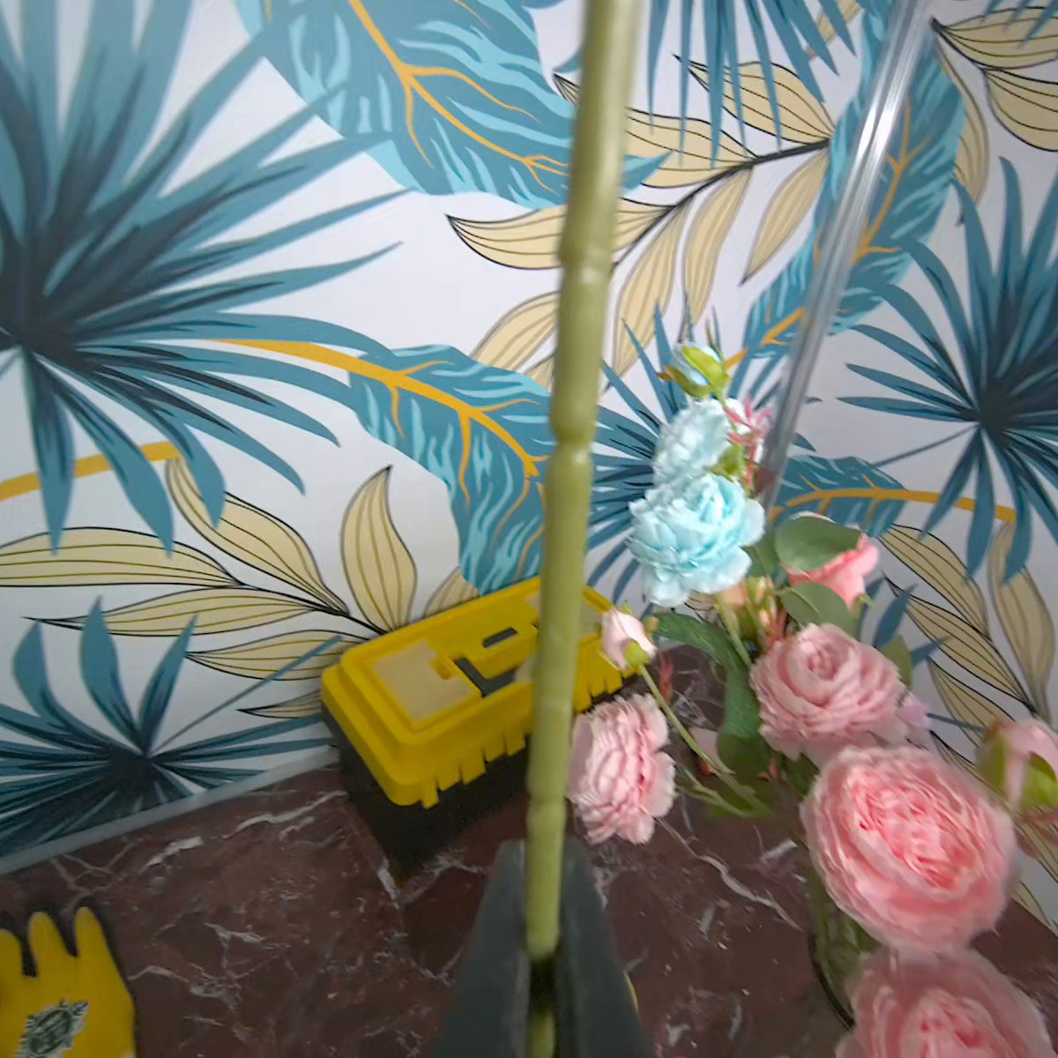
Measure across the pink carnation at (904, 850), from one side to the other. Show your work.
Actual span ≈ 7.0 cm
Edge pixels: (851, 915), (966, 776)
Apparent span = √((966 − 851)² + (915 − 776)²) = 180 px
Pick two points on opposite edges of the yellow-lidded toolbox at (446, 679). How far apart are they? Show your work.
Actual span ≈ 17.2 cm
Edge pixels: (423, 620), (483, 772)
Apparent span = √((483 − 423)² + (772 − 620)²) = 163 px
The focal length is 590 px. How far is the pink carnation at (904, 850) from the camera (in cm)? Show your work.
Distance = focal length × actual span ÷ apparent span = 590 × 7.0 ÷ 180 = 22.9 cm
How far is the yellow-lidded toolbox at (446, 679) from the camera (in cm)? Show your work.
Distance = focal length × actual span ÷ apparent span = 590 × 17.2 ÷ 163 = 62.3 cm
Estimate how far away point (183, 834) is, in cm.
61.8
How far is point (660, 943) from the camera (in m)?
0.596
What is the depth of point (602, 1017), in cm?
6.1
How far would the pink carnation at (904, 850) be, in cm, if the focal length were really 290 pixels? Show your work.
Distance = focal length × actual span ÷ apparent span = 290 × 7.0 ÷ 180 = 11.3 cm
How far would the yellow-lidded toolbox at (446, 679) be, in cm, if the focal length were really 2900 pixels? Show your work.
Distance = focal length × actual span ÷ apparent span = 2900 × 17.2 ÷ 163 = 306.0 cm
